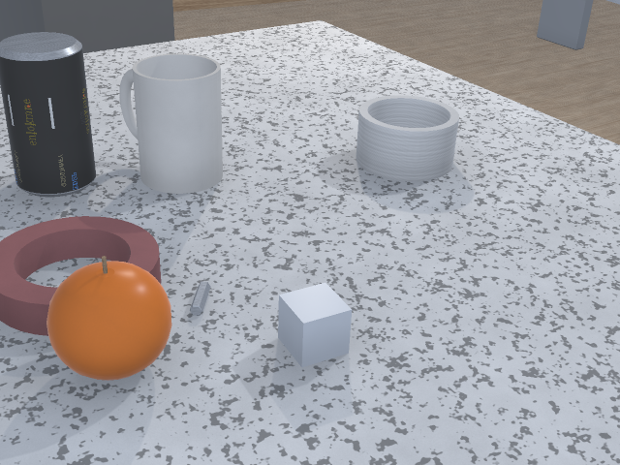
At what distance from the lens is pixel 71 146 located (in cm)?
64.5

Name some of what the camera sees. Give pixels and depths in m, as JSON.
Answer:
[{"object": "can", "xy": [47, 112], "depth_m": 0.622}]

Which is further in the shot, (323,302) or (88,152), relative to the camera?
(88,152)

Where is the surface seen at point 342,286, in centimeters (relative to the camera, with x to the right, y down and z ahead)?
(2.3, 3.8, 55.9)

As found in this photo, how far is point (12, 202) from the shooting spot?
0.650 meters

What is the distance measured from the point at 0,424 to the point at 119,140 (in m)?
0.390

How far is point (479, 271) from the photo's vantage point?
58.2 centimetres

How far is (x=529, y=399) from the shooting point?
18.18 inches

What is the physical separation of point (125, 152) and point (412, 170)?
267 mm

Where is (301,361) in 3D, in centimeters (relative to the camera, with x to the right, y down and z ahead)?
(-0.5, 7.8, 47.8)

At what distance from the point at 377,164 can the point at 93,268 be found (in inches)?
13.10

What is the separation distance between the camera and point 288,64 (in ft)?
3.265

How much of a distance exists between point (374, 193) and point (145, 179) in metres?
0.197

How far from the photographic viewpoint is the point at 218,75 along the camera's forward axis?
2.143ft

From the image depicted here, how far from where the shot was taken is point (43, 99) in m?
0.616

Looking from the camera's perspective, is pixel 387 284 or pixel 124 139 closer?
pixel 387 284

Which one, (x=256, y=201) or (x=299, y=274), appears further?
(x=256, y=201)

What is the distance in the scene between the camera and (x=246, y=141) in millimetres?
777
